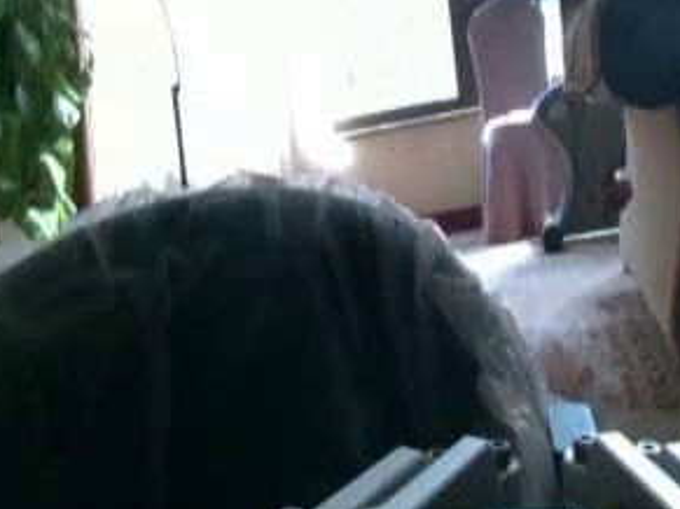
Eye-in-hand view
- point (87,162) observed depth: 14 feet.
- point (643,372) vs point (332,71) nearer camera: Point (643,372).
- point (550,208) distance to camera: 11 feet.
